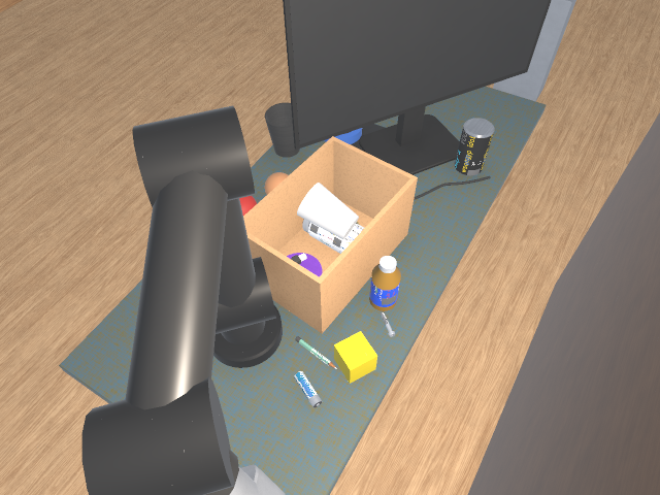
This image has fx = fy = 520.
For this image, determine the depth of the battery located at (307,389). ~89.6 centimeters
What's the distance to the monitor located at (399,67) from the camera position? ~107.7 centimeters
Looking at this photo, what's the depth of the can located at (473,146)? ~115.7 centimeters
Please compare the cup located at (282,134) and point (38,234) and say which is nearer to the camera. the cup located at (282,134)
